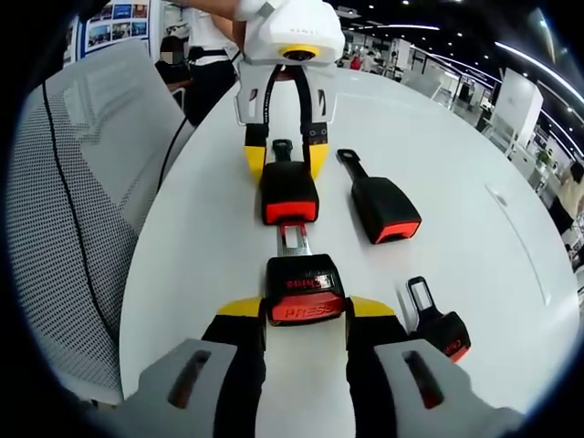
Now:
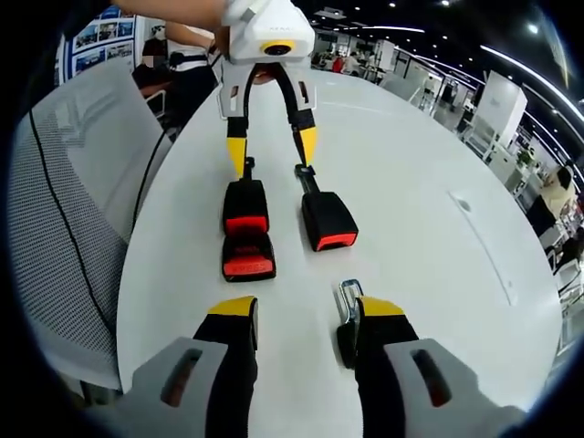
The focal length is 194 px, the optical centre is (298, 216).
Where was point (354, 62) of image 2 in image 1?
[371, 61]
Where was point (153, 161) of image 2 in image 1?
[173, 147]
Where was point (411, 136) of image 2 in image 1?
[442, 130]
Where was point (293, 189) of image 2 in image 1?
[338, 175]
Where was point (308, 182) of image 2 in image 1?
[354, 167]
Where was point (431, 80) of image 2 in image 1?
[447, 79]
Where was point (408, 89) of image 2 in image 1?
[430, 88]
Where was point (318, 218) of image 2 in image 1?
[378, 204]
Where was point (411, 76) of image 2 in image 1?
[428, 75]
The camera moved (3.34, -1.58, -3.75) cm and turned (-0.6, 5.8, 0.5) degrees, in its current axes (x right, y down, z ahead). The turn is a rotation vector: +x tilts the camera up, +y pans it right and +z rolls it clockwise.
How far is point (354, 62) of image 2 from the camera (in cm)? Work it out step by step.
Same point in image 1: (371, 61)
Lens distortion: too large to triangulate
Estimated depth ~ 350.2 cm
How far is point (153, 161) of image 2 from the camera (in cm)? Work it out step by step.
Same point in image 1: (173, 147)
Lens distortion: too large to triangulate
Estimated depth ~ 27.6 cm
